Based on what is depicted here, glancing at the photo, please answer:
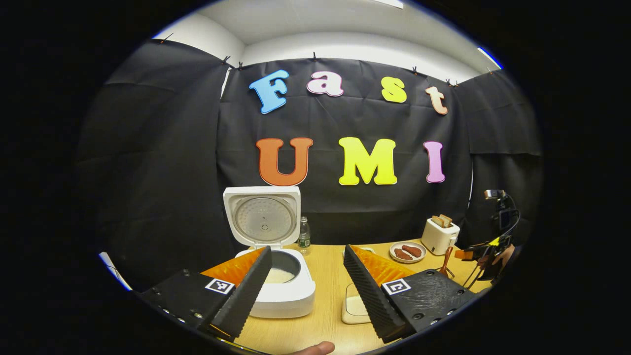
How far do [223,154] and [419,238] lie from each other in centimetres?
121.6

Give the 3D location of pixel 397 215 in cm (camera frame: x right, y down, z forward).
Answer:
(46.2, 22.8, 78.0)

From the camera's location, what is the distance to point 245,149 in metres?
0.78

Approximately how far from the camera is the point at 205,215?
650 millimetres

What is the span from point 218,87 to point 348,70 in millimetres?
815

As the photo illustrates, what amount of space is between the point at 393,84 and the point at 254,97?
2.806ft

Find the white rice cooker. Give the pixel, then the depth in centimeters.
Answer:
[286, 296], 22.8 centimeters

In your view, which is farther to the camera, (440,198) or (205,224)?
(440,198)

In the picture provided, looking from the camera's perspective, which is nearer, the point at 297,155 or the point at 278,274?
the point at 278,274

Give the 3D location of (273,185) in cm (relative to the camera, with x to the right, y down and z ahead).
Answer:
(-21.5, 3.3, 79.1)

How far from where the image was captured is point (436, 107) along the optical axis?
681mm

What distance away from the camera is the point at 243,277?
79 mm

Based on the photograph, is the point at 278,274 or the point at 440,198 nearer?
the point at 278,274

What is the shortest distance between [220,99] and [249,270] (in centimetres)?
105.3

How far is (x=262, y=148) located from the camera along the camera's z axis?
78.4 centimetres

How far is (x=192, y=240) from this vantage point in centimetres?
55.0

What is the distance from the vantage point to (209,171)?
70.1cm

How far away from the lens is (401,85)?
0.71 meters
